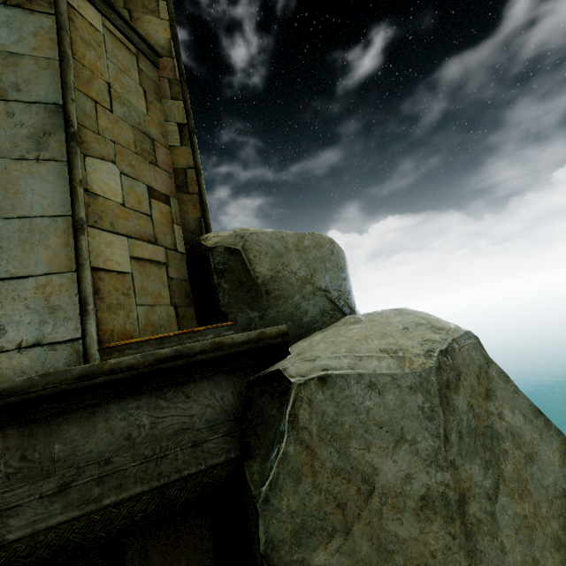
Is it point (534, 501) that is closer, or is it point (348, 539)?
point (348, 539)

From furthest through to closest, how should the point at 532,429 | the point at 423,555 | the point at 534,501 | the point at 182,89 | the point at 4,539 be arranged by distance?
1. the point at 182,89
2. the point at 532,429
3. the point at 534,501
4. the point at 423,555
5. the point at 4,539

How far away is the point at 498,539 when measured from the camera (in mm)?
2207

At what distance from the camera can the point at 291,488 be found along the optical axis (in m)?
1.99

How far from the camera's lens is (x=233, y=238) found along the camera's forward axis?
3.50m

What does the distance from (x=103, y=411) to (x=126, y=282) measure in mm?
1343

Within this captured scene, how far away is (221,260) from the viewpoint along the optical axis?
3420 millimetres

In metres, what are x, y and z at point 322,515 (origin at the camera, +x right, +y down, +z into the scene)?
(0.28, 1.63, 1.98)

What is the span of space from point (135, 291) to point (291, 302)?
1817mm

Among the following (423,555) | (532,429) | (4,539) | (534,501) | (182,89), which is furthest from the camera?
(182,89)

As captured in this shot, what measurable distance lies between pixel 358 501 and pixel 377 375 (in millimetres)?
889

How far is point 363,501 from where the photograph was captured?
80.1 inches

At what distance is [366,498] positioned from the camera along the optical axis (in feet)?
6.70

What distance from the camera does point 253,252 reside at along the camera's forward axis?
11.3ft

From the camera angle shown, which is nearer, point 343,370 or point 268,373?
point 343,370

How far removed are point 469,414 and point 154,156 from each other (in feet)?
15.7

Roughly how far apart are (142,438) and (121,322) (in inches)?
45.9

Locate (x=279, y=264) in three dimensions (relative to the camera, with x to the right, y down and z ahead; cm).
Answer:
(-4, -23, 361)

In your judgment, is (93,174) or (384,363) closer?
(384,363)

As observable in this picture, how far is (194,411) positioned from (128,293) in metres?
1.47

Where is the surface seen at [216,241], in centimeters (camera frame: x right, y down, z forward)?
(-82, -51, 349)

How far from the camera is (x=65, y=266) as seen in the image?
243 cm

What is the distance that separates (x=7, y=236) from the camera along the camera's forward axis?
2.34 metres
